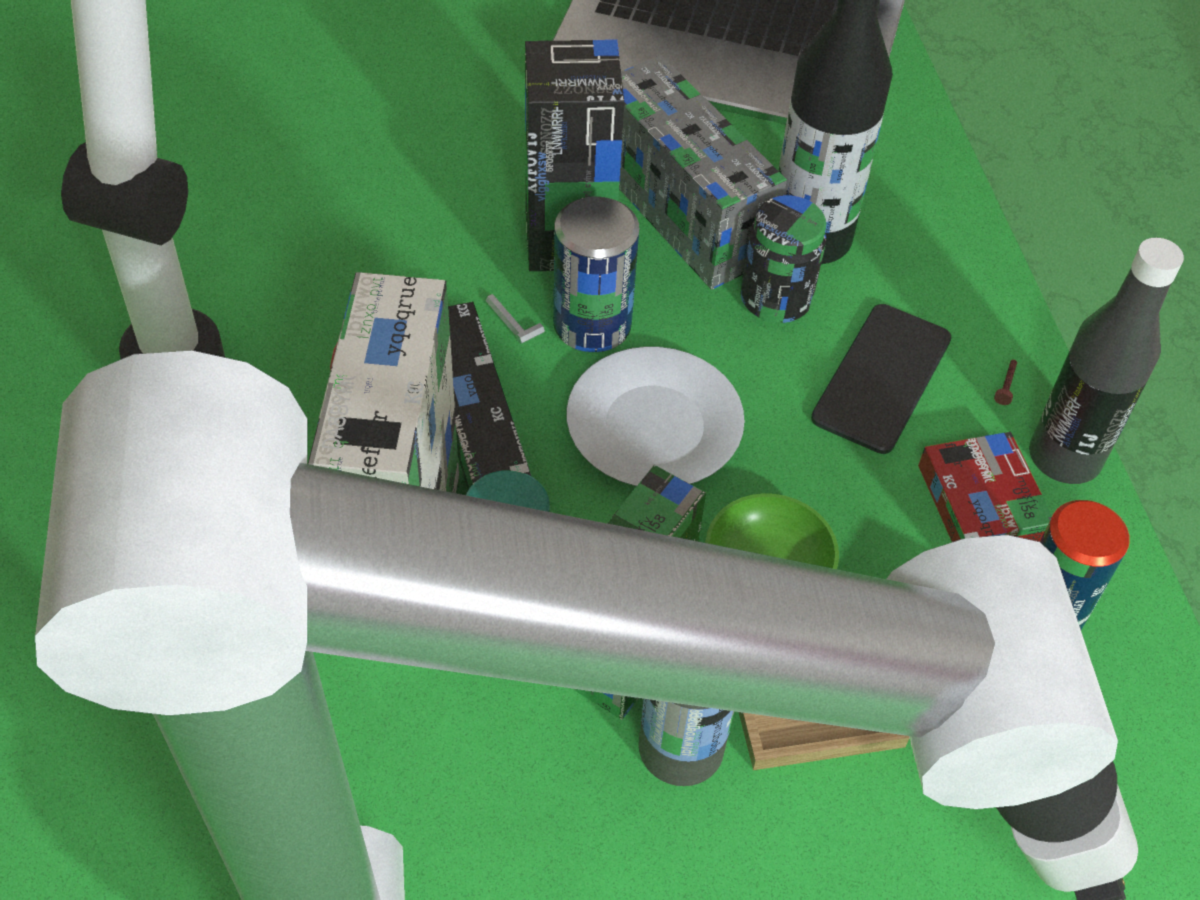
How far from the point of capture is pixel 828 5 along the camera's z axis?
154.4cm

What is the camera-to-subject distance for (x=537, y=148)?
1.22 m

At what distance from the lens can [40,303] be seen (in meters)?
1.29

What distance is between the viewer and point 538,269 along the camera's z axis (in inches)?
52.39

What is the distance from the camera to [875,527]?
1.19 metres

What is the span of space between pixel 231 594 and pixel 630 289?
0.78m

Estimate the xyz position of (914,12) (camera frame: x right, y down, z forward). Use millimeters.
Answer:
(590, -821, 2893)

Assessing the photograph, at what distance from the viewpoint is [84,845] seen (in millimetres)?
1016

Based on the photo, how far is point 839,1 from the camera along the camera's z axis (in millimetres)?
1168

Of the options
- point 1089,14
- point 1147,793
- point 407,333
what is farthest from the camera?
point 1089,14

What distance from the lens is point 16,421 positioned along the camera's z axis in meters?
1.22

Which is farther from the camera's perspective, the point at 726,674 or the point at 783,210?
the point at 783,210

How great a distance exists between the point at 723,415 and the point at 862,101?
0.27m

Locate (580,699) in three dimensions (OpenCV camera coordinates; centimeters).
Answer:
(-1.4, 17.7, 109.2)

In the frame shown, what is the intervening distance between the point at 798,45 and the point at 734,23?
6.8 cm

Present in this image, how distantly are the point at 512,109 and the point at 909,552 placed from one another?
0.58m

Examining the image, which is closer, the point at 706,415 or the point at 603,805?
the point at 603,805
